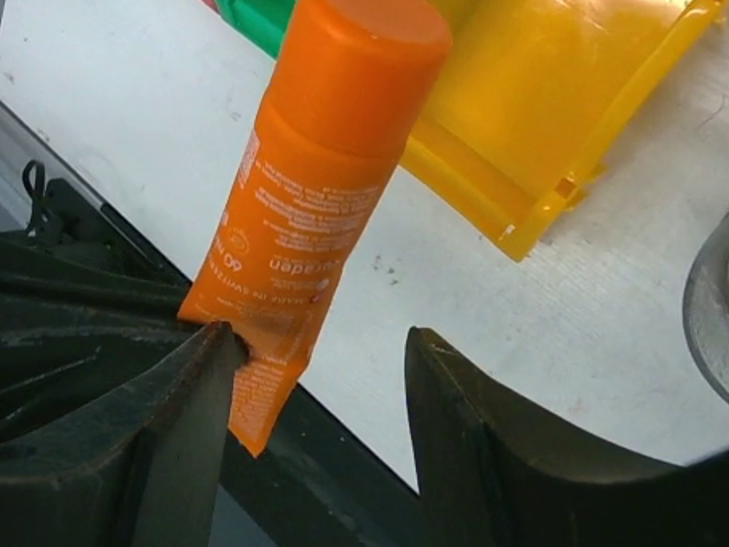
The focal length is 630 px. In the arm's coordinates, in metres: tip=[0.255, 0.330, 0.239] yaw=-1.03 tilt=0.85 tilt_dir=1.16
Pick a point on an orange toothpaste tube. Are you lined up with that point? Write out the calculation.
Orange toothpaste tube: at (366, 45)
Where the gripper would land, going straight down: (528, 236)
Error right in the picture ≈ 0.027 m (as if seen from straight overhead; perspective puts the point's pixel left of the landing spot)
Error up in the picture ≈ 0.062 m
Picture right, in the arm's axes = (cos(yaw), sin(yaw)) = (cos(-1.03), sin(-1.03)) = (0.515, -0.857)
Picture up, in the arm's axes = (-sin(yaw), cos(yaw)) = (0.857, 0.515)
Move = error right × picture right + error up × picture up = 0.027 × (0.515, -0.857) + 0.062 × (0.857, 0.515) = (0.067, 0.009) m
Target = tip + move = (0.255, 0.330) + (0.067, 0.009) = (0.322, 0.339) m
Distance to move = √(0.067² + 0.009²) = 0.068 m
Lined up (within 0.02 m)? 0.068 ≥ 0.02, so no
